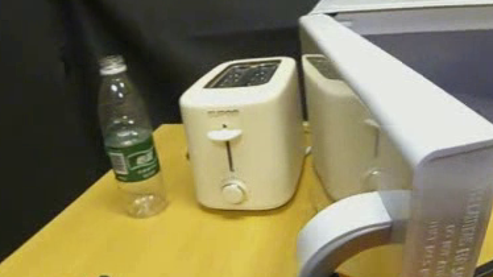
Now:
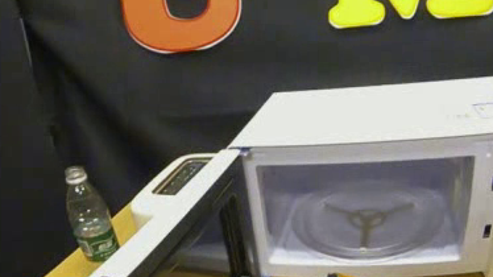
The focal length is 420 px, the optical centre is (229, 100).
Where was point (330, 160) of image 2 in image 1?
[428, 25]
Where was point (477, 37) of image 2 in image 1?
out of view
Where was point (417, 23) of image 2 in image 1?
out of view
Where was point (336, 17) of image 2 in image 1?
out of view
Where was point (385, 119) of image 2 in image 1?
out of view
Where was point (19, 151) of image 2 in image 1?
[24, 81]
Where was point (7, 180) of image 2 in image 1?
[9, 114]
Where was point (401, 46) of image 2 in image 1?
out of view
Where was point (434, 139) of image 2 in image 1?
out of view
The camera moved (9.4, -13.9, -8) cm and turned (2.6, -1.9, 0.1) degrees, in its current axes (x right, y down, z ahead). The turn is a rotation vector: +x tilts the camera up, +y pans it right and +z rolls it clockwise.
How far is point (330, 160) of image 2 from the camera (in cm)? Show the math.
In image 1: (428, 25)
Lens distortion: too large to triangulate
Depth ≈ 44.2 cm
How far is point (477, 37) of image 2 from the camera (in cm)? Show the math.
In image 1: out of view, so can't triangulate
Depth ≈ 72.4 cm
